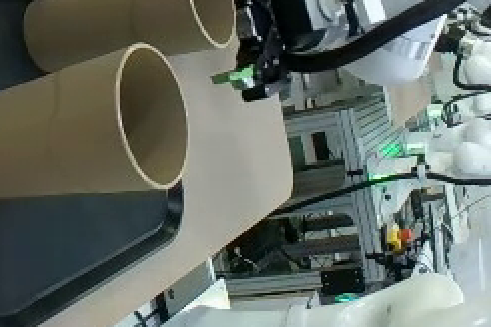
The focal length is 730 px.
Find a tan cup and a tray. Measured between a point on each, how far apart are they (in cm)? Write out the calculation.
Tan cup: at (101, 125), depth ≈ 39.8 cm
Tray: at (21, 257), depth ≈ 51.8 cm
Gap in the image plane ≈ 12.5 cm
Depth gap = 51.8 − 39.8 = 12.0 cm
Total distance = √(gap in the image plane² + depth gap²) = √(12.5² + 12.0²) = 17.3 cm
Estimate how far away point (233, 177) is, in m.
0.90
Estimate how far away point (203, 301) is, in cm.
114.6
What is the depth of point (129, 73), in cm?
45.3
